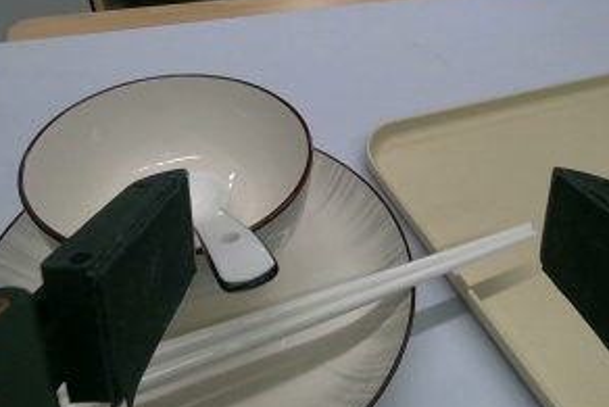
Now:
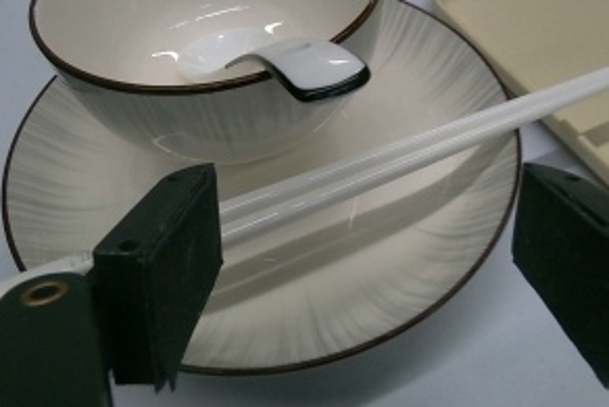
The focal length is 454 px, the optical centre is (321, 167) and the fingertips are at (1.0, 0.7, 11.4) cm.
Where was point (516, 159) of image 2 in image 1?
[409, 314]
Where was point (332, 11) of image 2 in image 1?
[274, 177]
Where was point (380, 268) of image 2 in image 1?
[292, 403]
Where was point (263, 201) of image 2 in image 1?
[201, 342]
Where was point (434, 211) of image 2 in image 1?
[344, 352]
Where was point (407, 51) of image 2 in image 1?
[337, 202]
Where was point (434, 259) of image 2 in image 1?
[336, 399]
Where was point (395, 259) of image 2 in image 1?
[305, 396]
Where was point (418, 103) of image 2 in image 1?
[342, 249]
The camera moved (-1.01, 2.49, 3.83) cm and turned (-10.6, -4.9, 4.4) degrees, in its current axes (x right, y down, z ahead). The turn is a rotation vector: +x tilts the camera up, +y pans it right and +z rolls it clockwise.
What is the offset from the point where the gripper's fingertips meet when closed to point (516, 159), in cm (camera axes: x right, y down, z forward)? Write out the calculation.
In image 1: (409, 314)
Lens distortion: small
With the camera's turn undone = (409, 314) rotated by (10.6, 4.9, -4.4) degrees = (453, 219)
Parallax in x = 453 - 516 = -63 px
Pixels from centre = 453 - 321 = 132 px
Depth = (focal length × move right - pixels from centre × move ahead) / parallax = (454 × (-1.01) - 132 × 3.83) / (-63) = (-458.54 - 505.56) / (-63) = -964.1 / (-63) = 15.3 cm
Right of the camera = (x - centre x) × depth / focal length = (516 - 321) × 15.3 / 454 = 6.6 cm
Down from the camera = (y - centre y) × depth / focal length = (159 - 167) × 15.3 / 454 = -0.3 cm
Offset = (right, down, depth) - fingertips = (6.6, -0.3, 15.3) - (1.0, 0.7, 11.4) = (5.6, -1.0, 3.9) cm
Between the fingers? no
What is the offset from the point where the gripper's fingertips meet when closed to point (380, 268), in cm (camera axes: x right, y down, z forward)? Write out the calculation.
In image 1: (292, 403)
Lens distortion: small
With the camera's turn undone = (292, 403) rotated by (10.6, 4.9, -4.4) degrees = (345, 305)
Parallax in y = 305 - 268 = 37 px
Pixels from centre = 305 - 167 = 138 px
Depth = (focal length × move down - pixels from centre × move ahead) / parallax = (454 × 2.49 - 138 × 3.83) / 37 = (1130.46 - 528.54) / 37 = 601.92 / 37 = 16.3 cm
Right of the camera = (x - centre x) × depth / focal length = (380 - 321) × 16.3 / 454 = 2.1 cm
Down from the camera = (y - centre y) × depth / focal length = (268 - 167) × 16.3 / 454 = 3.6 cm
Offset = (right, down, depth) - fingertips = (2.1, 3.6, 16.3) - (1.0, 0.7, 11.4) = (1.1, 2.9, 4.9) cm
Between the fingers? no
